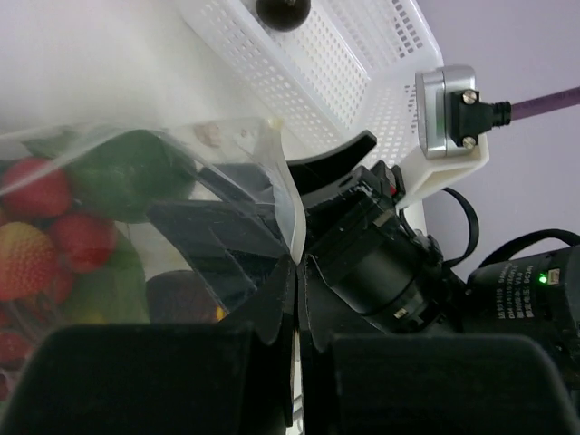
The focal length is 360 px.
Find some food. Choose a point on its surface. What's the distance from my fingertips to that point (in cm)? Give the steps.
Where the fingertips would meet: at (296, 263), depth ~ 14.9 cm
Food: at (27, 249), depth ~ 22.8 cm
Ahead = object depth - fingertip depth = 22.8 - 14.9 = 7.9 cm
Right of the fingertips ~ -17.5 cm
Down from the fingertips ~ 0.1 cm
Straight-line distance = sqrt(ahead**2 + right**2 + down**2) = sqrt(7.9**2 + (-17.5)**2 + 0.1**2) = 19.2 cm
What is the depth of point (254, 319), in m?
0.082
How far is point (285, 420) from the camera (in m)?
0.078
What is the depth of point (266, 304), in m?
0.091
